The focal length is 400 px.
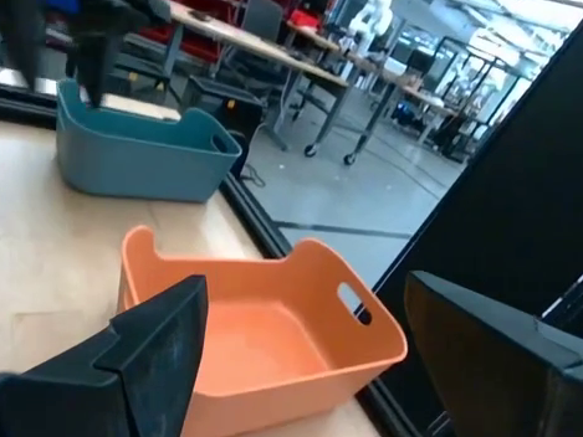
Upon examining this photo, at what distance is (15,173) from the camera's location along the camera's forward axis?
391mm

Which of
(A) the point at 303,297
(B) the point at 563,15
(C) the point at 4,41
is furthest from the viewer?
(B) the point at 563,15

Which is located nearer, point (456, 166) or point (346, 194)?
point (346, 194)

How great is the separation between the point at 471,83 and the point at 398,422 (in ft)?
18.163

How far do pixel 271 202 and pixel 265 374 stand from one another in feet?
7.691

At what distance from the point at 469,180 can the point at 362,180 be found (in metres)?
2.597

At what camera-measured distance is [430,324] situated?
90 millimetres

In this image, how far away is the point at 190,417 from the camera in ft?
0.696

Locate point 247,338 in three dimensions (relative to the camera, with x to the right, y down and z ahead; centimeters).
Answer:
(-3.8, 10.4, 34.6)

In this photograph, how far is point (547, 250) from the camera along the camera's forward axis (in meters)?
1.114

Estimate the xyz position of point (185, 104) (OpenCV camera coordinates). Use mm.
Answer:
(-664, -712, 2481)

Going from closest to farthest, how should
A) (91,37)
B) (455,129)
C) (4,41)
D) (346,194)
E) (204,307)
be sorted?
(204,307)
(4,41)
(91,37)
(346,194)
(455,129)

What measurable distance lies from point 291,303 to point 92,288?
181 millimetres

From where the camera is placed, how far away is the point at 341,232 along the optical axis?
273.3cm

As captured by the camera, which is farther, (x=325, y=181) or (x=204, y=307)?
(x=325, y=181)

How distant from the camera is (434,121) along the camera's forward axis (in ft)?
17.877

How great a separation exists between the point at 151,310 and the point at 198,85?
2473 millimetres

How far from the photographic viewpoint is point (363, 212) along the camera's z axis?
10.646ft

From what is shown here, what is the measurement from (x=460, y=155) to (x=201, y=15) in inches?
151.56

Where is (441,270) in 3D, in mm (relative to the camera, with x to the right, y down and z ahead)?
(505, 174, 1386)

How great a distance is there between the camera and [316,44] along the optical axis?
3657 millimetres

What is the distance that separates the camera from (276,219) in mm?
2490

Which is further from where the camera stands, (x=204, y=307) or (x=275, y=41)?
(x=275, y=41)
